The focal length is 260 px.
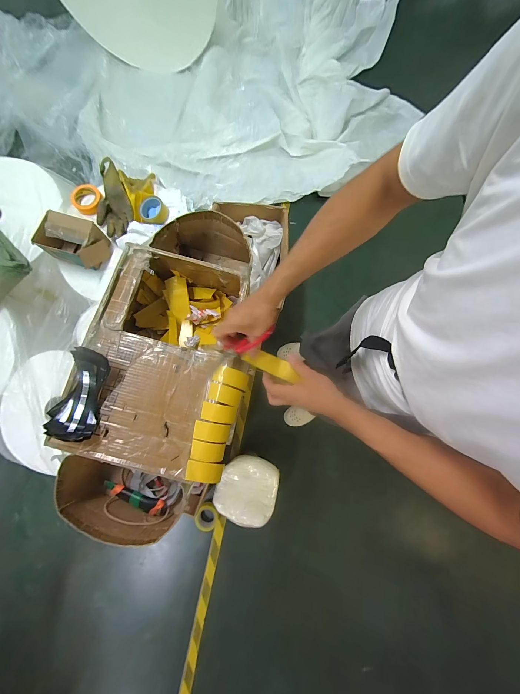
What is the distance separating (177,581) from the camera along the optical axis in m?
1.295

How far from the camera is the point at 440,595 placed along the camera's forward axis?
1.395m

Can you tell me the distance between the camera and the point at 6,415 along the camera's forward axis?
2.764ft

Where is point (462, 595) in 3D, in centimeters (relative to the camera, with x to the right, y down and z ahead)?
(107.5, 131.9, 138.4)

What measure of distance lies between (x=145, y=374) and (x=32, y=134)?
1.748 metres

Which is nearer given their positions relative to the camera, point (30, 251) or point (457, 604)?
point (30, 251)

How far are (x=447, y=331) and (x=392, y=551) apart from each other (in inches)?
69.13

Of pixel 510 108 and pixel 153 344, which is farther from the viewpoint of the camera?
pixel 153 344

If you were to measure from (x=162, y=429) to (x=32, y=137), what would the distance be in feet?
6.122

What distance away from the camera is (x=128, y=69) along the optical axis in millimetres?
1636

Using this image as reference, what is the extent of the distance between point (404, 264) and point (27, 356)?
5.333ft

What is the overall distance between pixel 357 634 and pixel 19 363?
73.13 inches

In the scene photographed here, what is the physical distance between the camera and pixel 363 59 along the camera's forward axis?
1.683 metres

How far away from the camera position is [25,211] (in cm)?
99.3

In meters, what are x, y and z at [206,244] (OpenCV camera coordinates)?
(-0.161, -0.306, 0.777)

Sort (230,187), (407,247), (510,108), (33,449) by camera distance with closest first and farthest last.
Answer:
(510,108), (33,449), (407,247), (230,187)

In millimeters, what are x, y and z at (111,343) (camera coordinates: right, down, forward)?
(-318, -8, 560)

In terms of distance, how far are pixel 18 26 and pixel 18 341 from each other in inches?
87.39

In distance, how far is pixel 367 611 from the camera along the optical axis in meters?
1.309

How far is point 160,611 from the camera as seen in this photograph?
4.048ft

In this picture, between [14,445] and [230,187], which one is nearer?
[14,445]

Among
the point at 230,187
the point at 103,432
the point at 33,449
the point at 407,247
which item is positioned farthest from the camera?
the point at 230,187

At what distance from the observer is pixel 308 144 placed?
4.966ft
